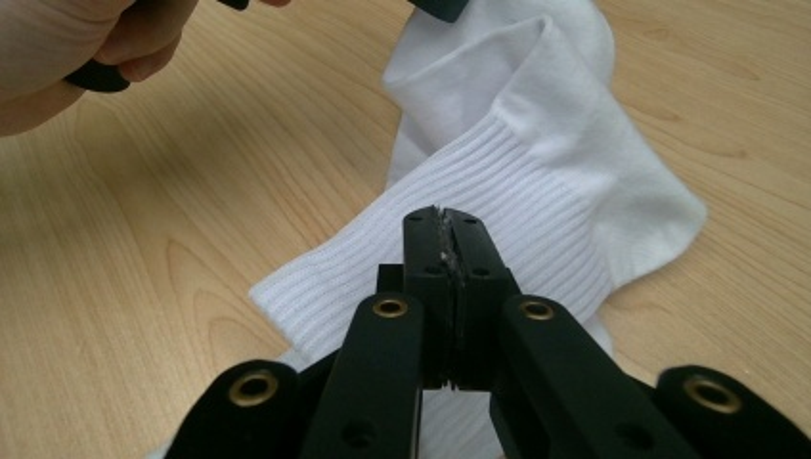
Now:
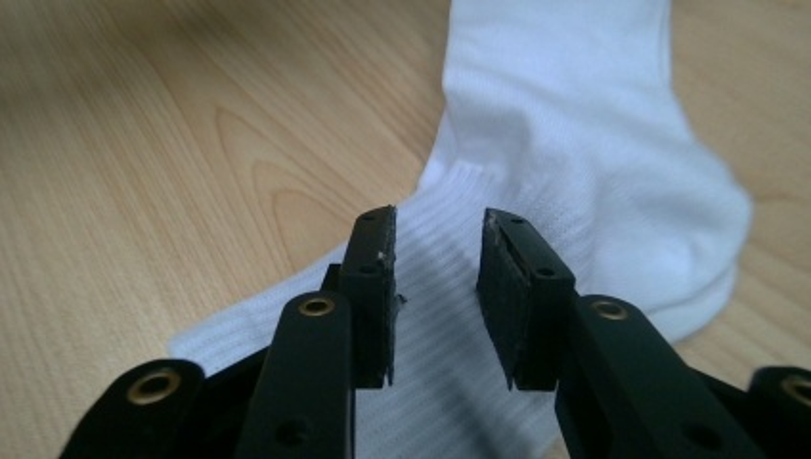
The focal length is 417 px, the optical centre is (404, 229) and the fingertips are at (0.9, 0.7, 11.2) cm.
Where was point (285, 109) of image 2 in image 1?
[226, 239]
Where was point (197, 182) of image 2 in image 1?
[146, 313]
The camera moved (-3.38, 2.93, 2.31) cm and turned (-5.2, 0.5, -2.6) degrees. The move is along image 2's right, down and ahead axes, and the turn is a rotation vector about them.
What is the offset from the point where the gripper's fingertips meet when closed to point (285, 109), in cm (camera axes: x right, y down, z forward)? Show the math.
In image 1: (226, 239)
Lens distortion: small
Without the rotation = (226, 239) rotated by (5.2, -0.5, 2.6) degrees = (222, 193)
Disparity in y = 193 - 109 = 84 px
Pixels from centre = 193 - 229 = -36 px
Depth = (focal length * move down - pixels from centre * move ahead) / disparity = (417 * 2.93 - (-36) * 2.31) / 84 = (1221.81 - (-83.16)) / 84 = 1304.97 / 84 = 15.5 cm
Right of the camera = (x - centre x) * depth / focal length = (285 - 404) * 15.5 / 417 = -4.4 cm
Down from the camera = (y - centre y) * depth / focal length = (109 - 229) * 15.5 / 417 = -4.5 cm
Offset = (right, down, depth) - fingertips = (-4.4, -4.5, 15.5) - (0.9, 0.7, 11.2) = (-5.3, -5.2, 4.3) cm
If I closed now, would that point be between the fingertips? no
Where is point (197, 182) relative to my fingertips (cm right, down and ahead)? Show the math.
In image 1: (146, 313)
Lens distortion: small
Without the rotation = (146, 313) rotated by (5.2, -0.5, 2.6) degrees = (142, 263)
Disparity in y = 263 - 182 = 81 px
Pixels from centre = 263 - 229 = 34 px
Depth = (focal length * move down - pixels from centre * move ahead) / disparity = (417 * 2.93 - 34 * 2.31) / 81 = (1221.81 - 78.54) / 81 = 1143.27 / 81 = 14.1 cm
Right of the camera = (x - centre x) * depth / focal length = (197 - 404) * 14.1 / 417 = -7.0 cm
Down from the camera = (y - centre y) * depth / focal length = (182 - 229) * 14.1 / 417 = -1.6 cm
Offset = (right, down, depth) - fingertips = (-7.0, -1.6, 14.1) - (0.9, 0.7, 11.2) = (-7.9, -2.3, 2.9) cm
If I closed now, would that point be between the fingertips? no
